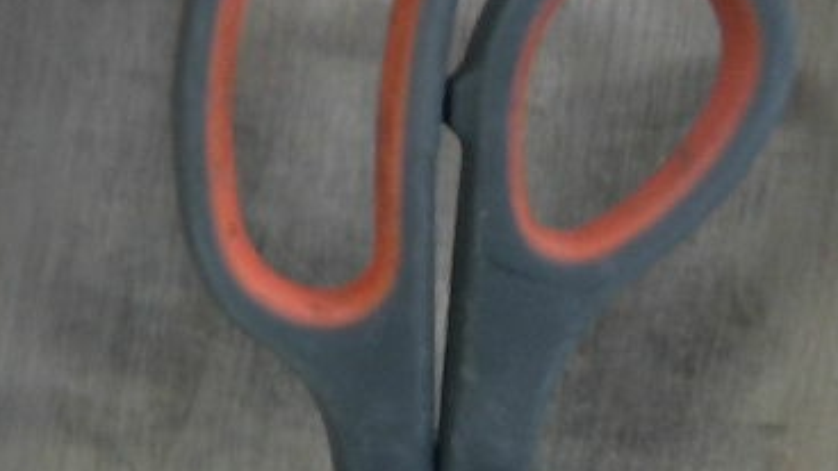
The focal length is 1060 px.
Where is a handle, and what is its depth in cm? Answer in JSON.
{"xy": [358, 335], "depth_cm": 13.9}
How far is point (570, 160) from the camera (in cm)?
18.0
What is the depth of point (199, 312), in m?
0.187
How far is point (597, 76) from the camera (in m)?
0.178
